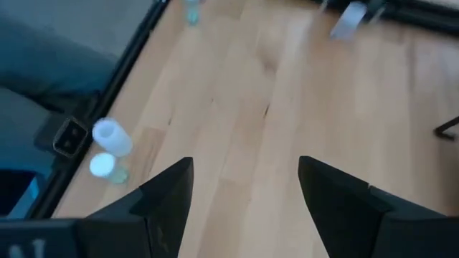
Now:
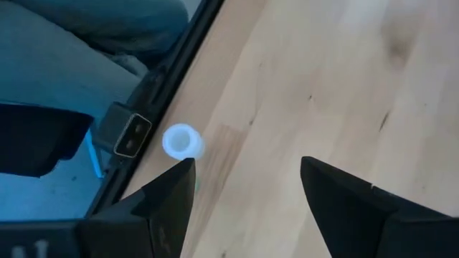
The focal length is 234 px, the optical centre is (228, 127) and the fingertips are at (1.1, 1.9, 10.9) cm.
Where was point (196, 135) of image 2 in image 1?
[120, 129]
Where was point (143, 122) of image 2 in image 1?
[78, 128]
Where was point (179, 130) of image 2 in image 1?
[107, 123]
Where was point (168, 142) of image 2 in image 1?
[97, 130]
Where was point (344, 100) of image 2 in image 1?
[236, 100]
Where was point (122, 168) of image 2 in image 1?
[63, 169]
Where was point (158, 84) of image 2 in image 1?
[93, 103]
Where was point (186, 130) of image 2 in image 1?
[111, 123]
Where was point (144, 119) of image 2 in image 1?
[80, 126]
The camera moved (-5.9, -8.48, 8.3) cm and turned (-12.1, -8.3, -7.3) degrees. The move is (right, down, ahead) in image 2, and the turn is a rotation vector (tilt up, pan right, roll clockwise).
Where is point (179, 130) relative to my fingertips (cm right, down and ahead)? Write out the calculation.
In image 1: (107, 123)
Lens distortion: small
Without the rotation = (107, 123) rotated by (12.1, 8.3, 7.3) degrees = (149, 61)
Disparity in y = 61 - 130 = -69 px
Pixels from centre = 61 - 127 = -66 px
Depth = (focal length * move down - pixels from centre * move ahead) / disparity = (234 * (-8.48) - (-66) * 8.3) / (-69) = (-1984.32 - (-547.8)) / (-69) = -1436.52 / (-69) = 20.8 cm
Right of the camera = (x - centre x) * depth / focal length = (179 - 228) * 20.8 / 234 = -4.4 cm
Down from the camera = (y - centre y) * depth / focal length = (130 - 127) * 20.8 / 234 = 0.3 cm
Offset = (right, down, depth) - fingertips = (-4.4, 0.3, 20.8) - (1.1, 1.9, 10.9) = (-5.5, -1.6, 9.9) cm
Would the fingertips close on that exact spot? no
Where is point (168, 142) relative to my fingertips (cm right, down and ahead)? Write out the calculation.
In image 1: (97, 130)
Lens distortion: small
Without the rotation = (97, 130) rotated by (12.1, 8.3, 7.3) degrees = (139, 67)
Disparity in y = 67 - 142 = -75 px
Pixels from centre = 67 - 127 = -60 px
Depth = (focal length * move down - pixels from centre * move ahead) / disparity = (234 * (-8.48) - (-60) * 8.3) / (-75) = (-1984.32 - (-498)) / (-75) = -1486.32 / (-75) = 19.8 cm
Right of the camera = (x - centre x) * depth / focal length = (168 - 228) * 19.8 / 234 = -5.1 cm
Down from the camera = (y - centre y) * depth / focal length = (142 - 127) * 19.8 / 234 = 1.3 cm
Offset = (right, down, depth) - fingertips = (-5.1, 1.3, 19.8) - (1.1, 1.9, 10.9) = (-6.2, -0.6, 8.9) cm
Would the fingertips close on that exact spot? no
